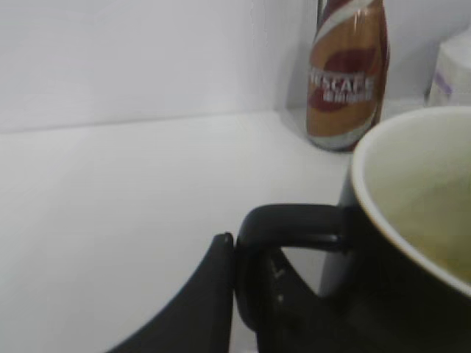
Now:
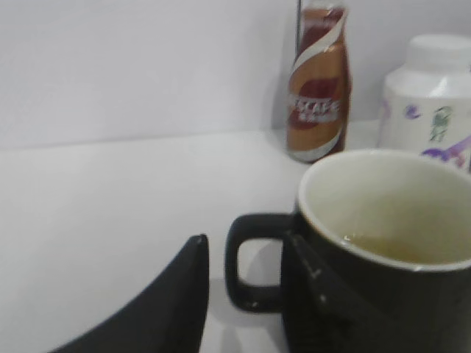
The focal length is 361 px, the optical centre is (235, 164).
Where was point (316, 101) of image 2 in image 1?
[344, 78]
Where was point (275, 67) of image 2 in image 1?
[293, 36]
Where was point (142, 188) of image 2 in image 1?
[137, 184]
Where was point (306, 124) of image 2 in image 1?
[333, 105]
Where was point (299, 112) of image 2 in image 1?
[324, 90]
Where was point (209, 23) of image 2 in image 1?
out of view
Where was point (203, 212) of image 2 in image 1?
[209, 214]
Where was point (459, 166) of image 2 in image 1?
out of view
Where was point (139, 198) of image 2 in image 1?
[133, 197]
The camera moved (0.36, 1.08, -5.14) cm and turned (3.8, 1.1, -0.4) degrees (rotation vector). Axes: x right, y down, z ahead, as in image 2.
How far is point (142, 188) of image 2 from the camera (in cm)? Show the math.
Same point in image 1: (137, 184)
Lens distortion: small
With the camera's turn undone = (137, 184) rotated by (-3.8, -1.1, 0.4) degrees = (129, 208)
Parallax in y = 208 - 188 = 20 px
Pixels from centre = 208 - 164 = 44 px
Depth = (focal length * move down - pixels from centre * move ahead) / parallax = (361 * 1.08 - 44 * (-5.14)) / 20 = (389.88 - (-226.16)) / 20 = 616.04 / 20 = 30.8 cm
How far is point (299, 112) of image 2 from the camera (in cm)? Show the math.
Same point in image 1: (324, 90)
Lens distortion: small
With the camera's turn undone = (324, 90) rotated by (-3.8, -1.1, 0.4) degrees = (316, 116)
Parallax in x = 316 - 299 = 17 px
Pixels from centre = 316 - 235 = 81 px
Depth = (focal length * move right - pixels from centre * move ahead) / parallax = (361 * 0.36 - 81 * (-5.14)) / 17 = (129.96 - (-416.34)) / 17 = 546.3 / 17 = 32.1 cm
